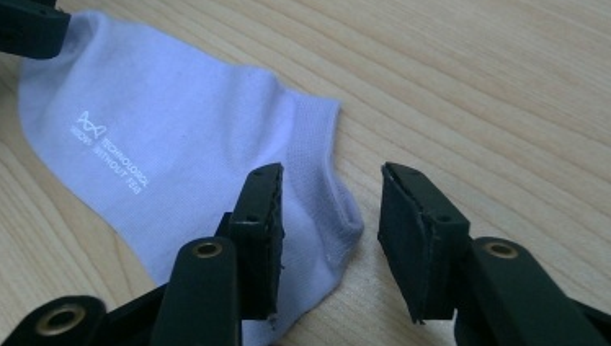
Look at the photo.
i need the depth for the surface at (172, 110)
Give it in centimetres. 15.2 centimetres
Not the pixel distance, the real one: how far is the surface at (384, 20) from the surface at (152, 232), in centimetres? 13.4 centimetres
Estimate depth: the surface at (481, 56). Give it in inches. 5.8 inches
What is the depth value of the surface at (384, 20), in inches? 6.4 inches
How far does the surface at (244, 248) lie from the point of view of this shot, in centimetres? 7.1 centimetres
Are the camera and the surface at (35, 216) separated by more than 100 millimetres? yes
